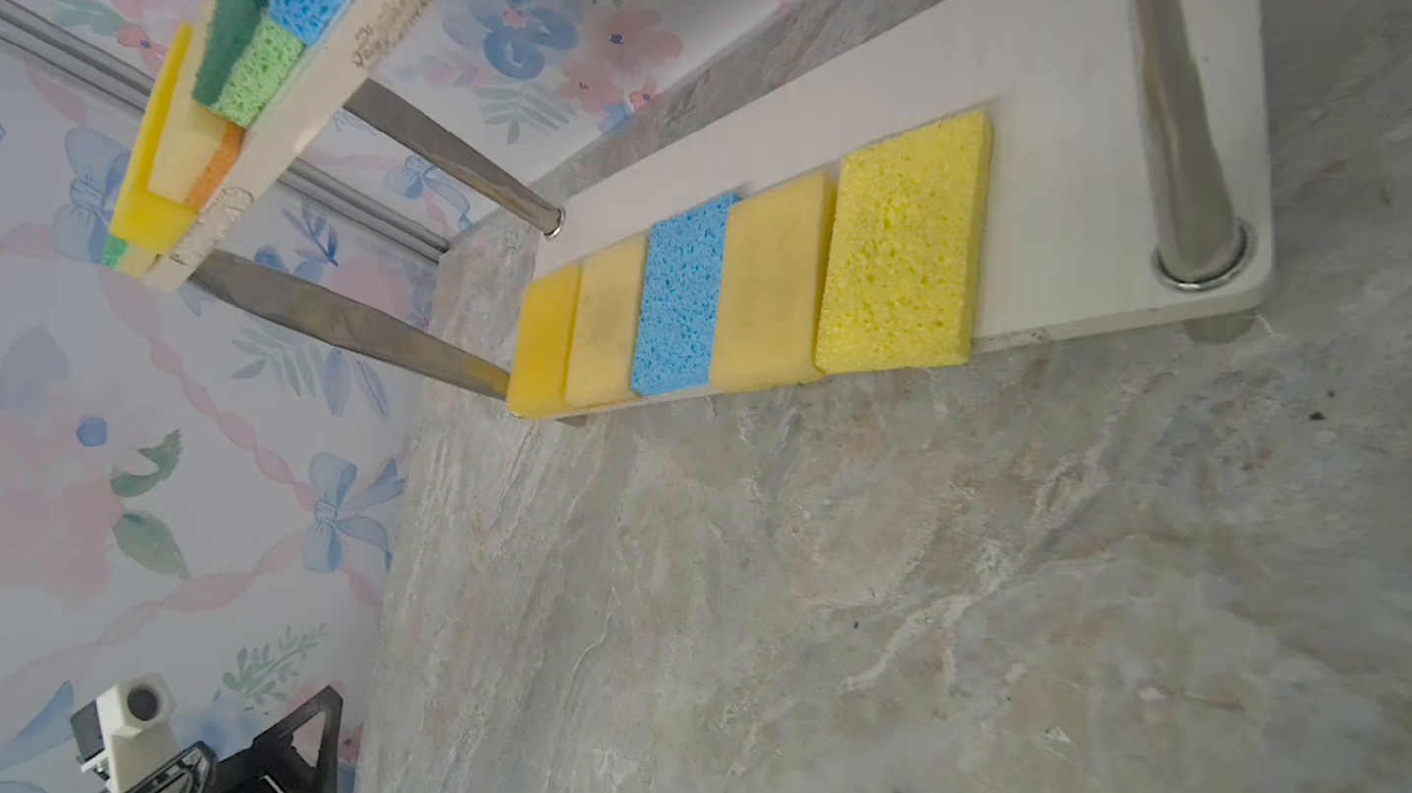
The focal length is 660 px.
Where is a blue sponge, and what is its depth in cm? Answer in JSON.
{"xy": [688, 240], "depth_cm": 46.5}
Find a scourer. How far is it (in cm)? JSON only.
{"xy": [912, 187], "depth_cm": 34.6}
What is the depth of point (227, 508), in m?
0.78
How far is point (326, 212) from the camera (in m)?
0.91
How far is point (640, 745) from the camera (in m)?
0.49
